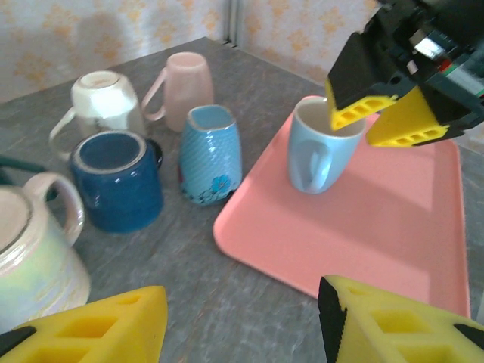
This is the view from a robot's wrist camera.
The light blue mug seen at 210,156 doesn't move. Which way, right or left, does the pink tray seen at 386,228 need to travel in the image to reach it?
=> Left.
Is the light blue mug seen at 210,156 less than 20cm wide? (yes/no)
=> Yes.
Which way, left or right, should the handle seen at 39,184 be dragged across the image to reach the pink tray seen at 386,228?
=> Right.
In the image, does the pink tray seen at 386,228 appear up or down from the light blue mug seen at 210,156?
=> Down.
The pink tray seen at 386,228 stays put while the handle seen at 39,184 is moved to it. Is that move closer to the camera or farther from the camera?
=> Farther.
